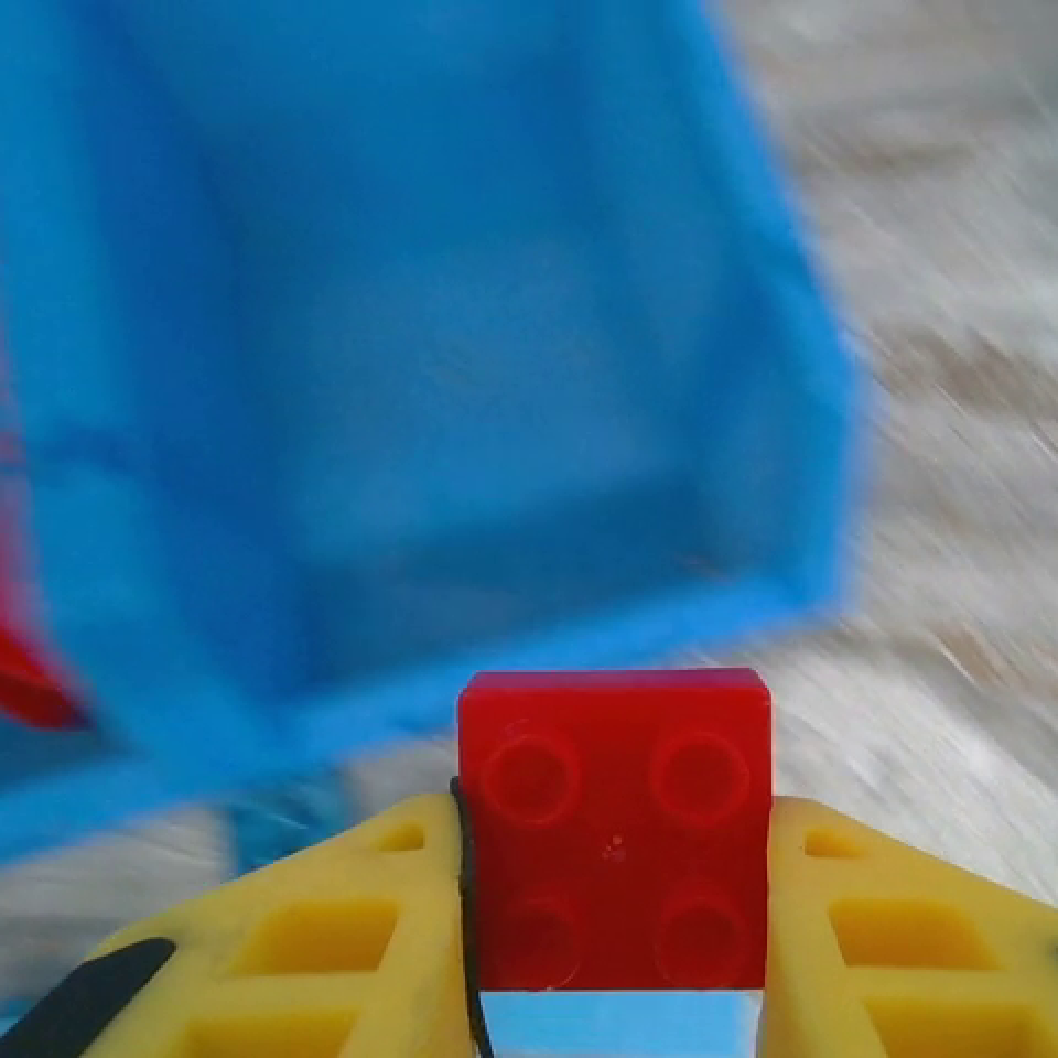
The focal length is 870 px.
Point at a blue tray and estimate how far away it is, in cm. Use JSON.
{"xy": [426, 362], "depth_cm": 28.3}
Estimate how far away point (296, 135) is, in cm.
29.9
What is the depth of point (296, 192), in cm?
29.6
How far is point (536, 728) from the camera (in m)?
0.084
